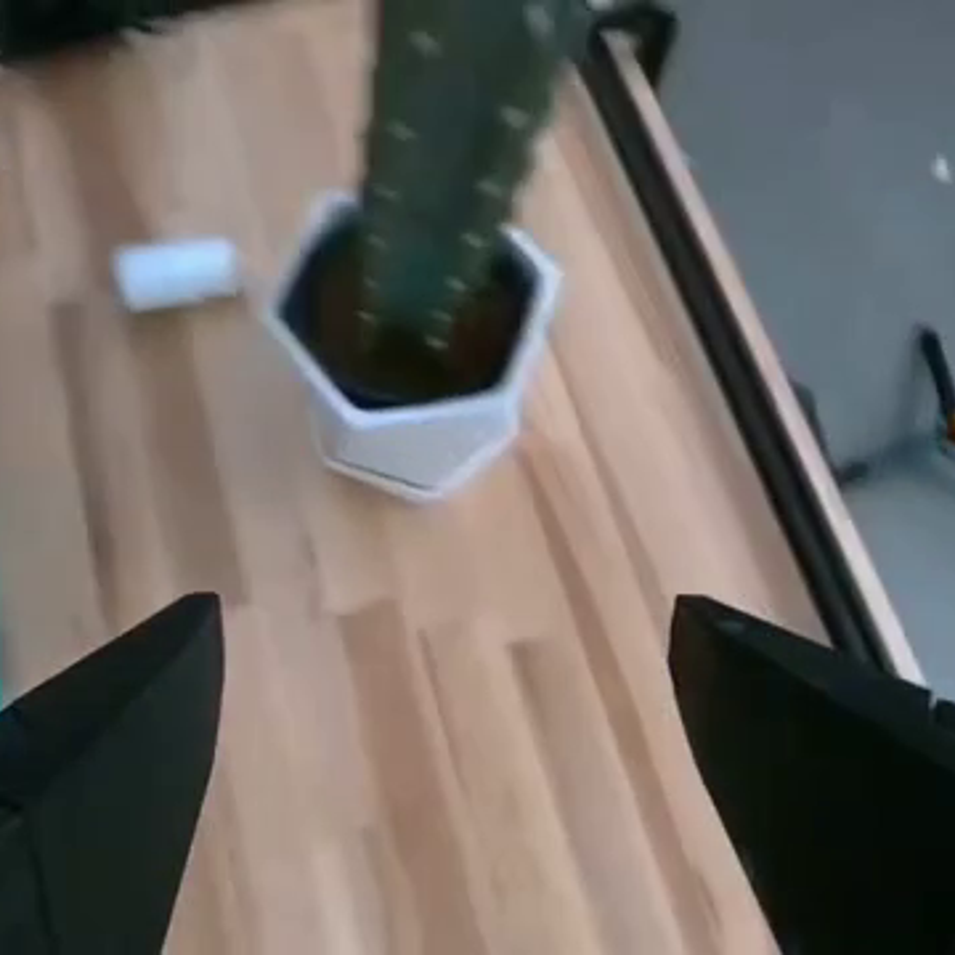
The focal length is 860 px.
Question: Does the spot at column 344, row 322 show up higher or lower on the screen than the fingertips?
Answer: Higher

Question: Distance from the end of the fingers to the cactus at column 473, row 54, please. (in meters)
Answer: Approx. 0.197 m

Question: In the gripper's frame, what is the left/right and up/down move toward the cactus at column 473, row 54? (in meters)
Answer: Right: 0.016 m, then up: 0.084 m

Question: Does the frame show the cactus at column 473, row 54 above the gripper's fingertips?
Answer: Yes

